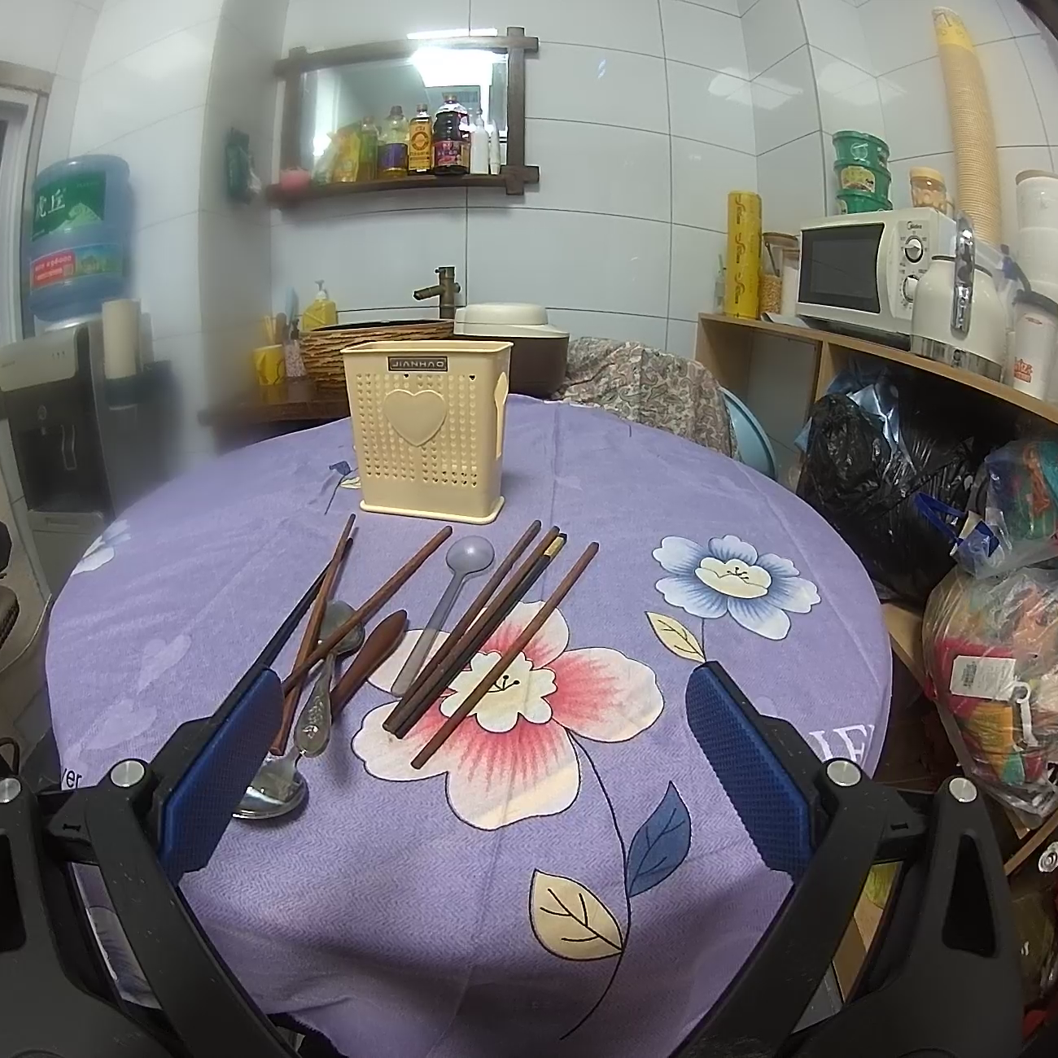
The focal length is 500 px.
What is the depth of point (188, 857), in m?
0.057
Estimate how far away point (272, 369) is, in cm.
123.2
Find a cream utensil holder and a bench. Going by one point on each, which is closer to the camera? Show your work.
Cream utensil holder: at (429, 435), depth ≈ 42.3 cm
Bench: at (780, 329), depth ≈ 87.8 cm
Comparison: 42.3 < 87.8
Closer to the camera: cream utensil holder
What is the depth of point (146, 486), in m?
1.024
